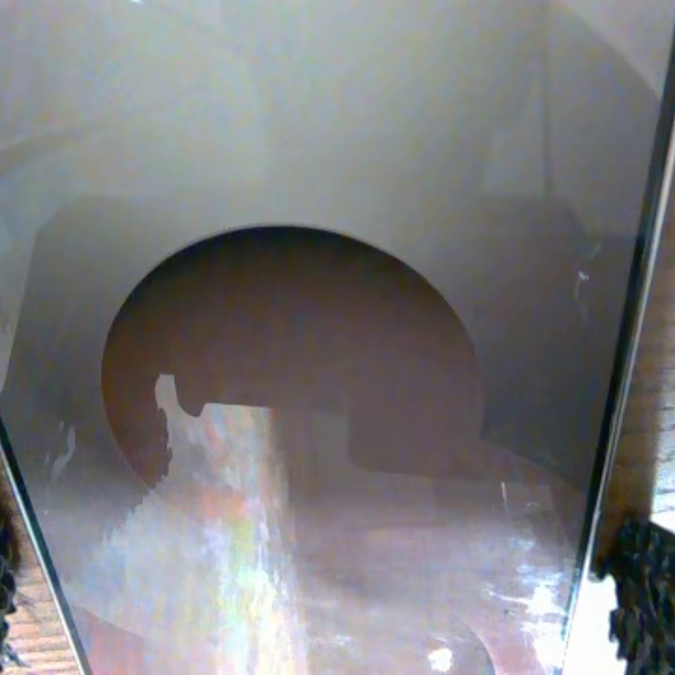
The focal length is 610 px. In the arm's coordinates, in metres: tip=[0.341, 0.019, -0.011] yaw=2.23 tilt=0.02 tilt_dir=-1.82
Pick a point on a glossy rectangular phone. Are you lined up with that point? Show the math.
Glossy rectangular phone: at (289, 212)
Going straight down, the gripper lands at: (322, 545)
Offset right in the image: about -0.005 m
Offset up in the image: about 0.054 m
Image right, in the arm's axes = (cos(yaw), sin(yaw)) = (cos(2.23), sin(2.23)) = (-0.612, 0.790)
Image up, in the arm's axes = (-sin(yaw), cos(yaw)) = (-0.790, -0.612)
Move = offset right * image right + offset up * image up = -0.005 * (-0.612, 0.790) + 0.054 * (-0.790, -0.612) = (-0.040, -0.037) m
Target = tip + move = (0.341, 0.019) + (-0.040, -0.037) = (0.301, -0.018) m
Length of the move = sqrt((-0.040)^2 + (-0.037)^2) = 0.054 m
Lined up (within 0.02 m)? 0.054 >= 0.02, so no
